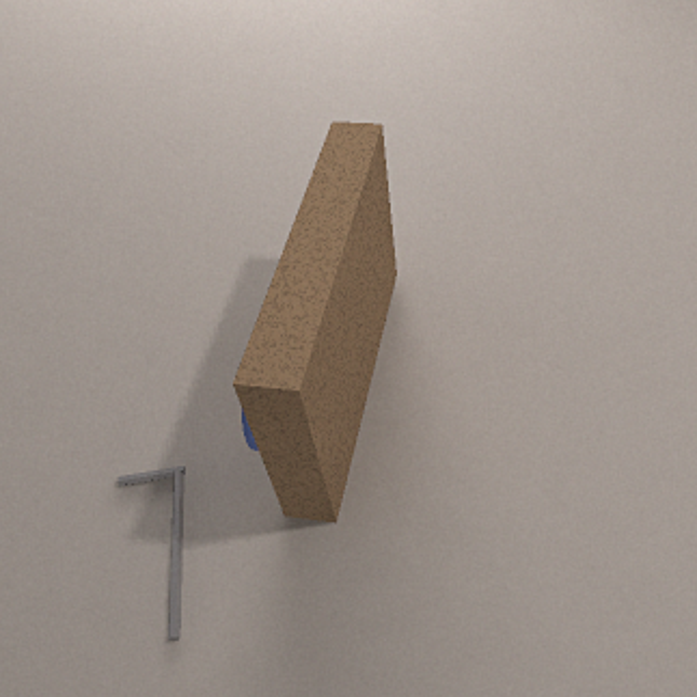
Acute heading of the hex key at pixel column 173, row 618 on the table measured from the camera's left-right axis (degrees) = 84
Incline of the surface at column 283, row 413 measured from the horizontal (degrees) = 90
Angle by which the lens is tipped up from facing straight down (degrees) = 40
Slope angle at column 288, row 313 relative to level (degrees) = 0
